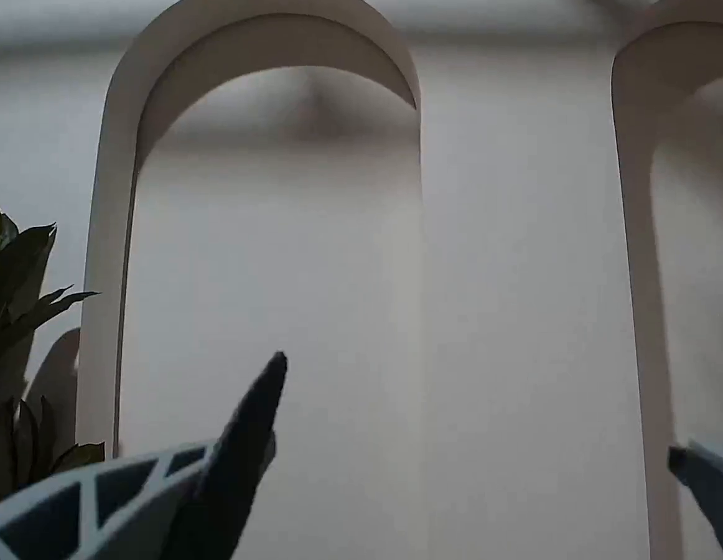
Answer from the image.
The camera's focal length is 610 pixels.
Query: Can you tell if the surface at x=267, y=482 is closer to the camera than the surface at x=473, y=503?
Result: no
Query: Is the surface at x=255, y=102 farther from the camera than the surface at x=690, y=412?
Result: yes
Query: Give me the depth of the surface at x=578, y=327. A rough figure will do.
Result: about 4 ft
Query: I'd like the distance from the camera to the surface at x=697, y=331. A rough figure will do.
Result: about 5 ft
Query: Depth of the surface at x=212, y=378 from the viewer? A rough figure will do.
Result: about 5 ft
